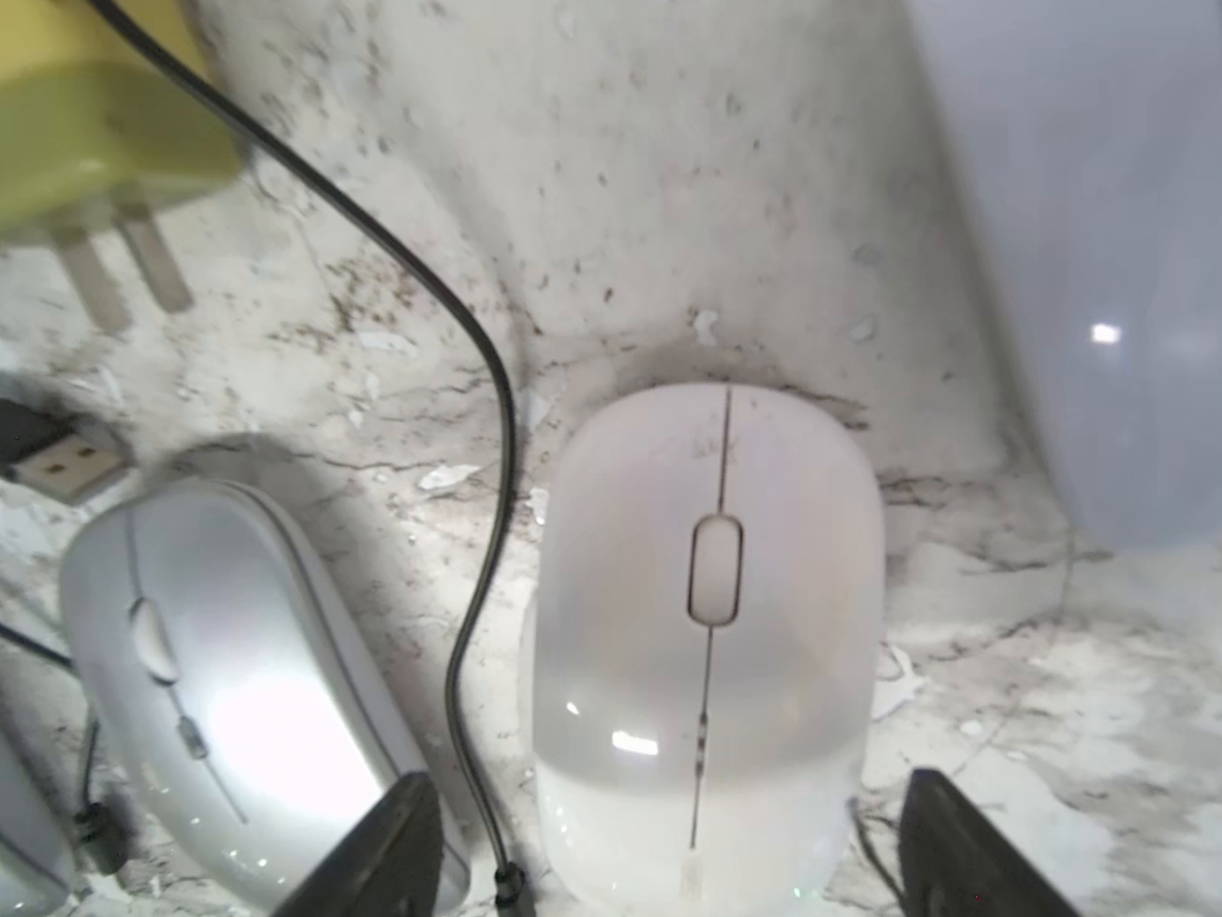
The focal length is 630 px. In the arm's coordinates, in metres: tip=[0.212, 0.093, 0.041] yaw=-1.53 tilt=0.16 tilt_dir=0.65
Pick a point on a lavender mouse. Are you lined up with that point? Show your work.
Lavender mouse: at (1207, 237)
Going straight down, the gripper lands at: (661, 774)
Gap right in the picture ≈ 0.064 m
Gap up in the picture ≈ 0.078 m
Picture right, in the arm's axes = (cos(yaw), sin(yaw)) = (cos(-1.53), sin(-1.53)) = (0.041, -0.999)
Picture up, in the arm's axes = (-sin(yaw), cos(yaw)) = (0.999, 0.041)
Move = gap right · picture right + gap up · picture up = 0.064 · (0.041, -0.999) + 0.078 · (0.999, 0.041) = (0.081, -0.061) m
Goal = tip + move = (0.212, 0.093) + (0.081, -0.061) = (0.293, 0.032) m
Length of the move = √(0.081² + (-0.061)²) = 0.101 m
Lined up (within 0.02 m)? 0.101 ≥ 0.02, so no
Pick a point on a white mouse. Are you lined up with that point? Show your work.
White mouse: at (706, 648)
Going straight down, the gripper lands at: (661, 774)
Gap right in the picture ≈ 0.007 m
Gap up in the picture ≈ 0.021 m
Picture right, in the arm's axes = (cos(yaw), sin(yaw)) = (cos(-1.53), sin(-1.53)) = (0.041, -0.999)
Picture up, in the arm's axes = (-sin(yaw), cos(yaw)) = (0.999, 0.041)
Move = gap right · picture right + gap up · picture up = 0.007 · (0.041, -0.999) + 0.021 · (0.999, 0.041) = (0.021, -0.006) m
Goal = tip + move = (0.212, 0.093) + (0.021, -0.006) = (0.233, 0.087) m
Length of the move = √(0.021² + (-0.006)²) = 0.022 m
Lined up (within 0.02 m)? 0.022 ≥ 0.02, so no
